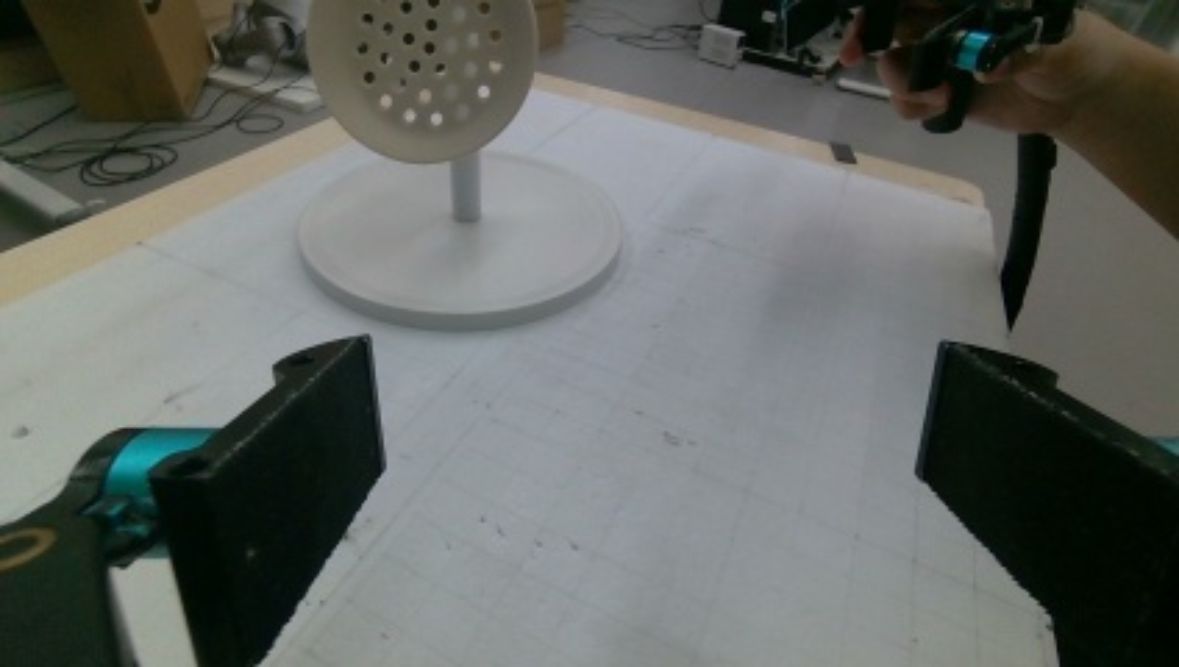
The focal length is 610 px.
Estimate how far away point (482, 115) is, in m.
0.300
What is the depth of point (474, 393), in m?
0.300
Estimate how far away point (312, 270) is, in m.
0.349
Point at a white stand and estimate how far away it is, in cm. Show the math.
Pixel: (432, 270)
Endpoints: (303, 255), (622, 231)
Apparent size = √((622 - 303)² + (255 - 231)²) = 320 px
Physical size ≈ 20.0 cm
Distance from the camera = focal length × physical size / apparent size = 610 × 20.0 / 320 = 38.1 cm
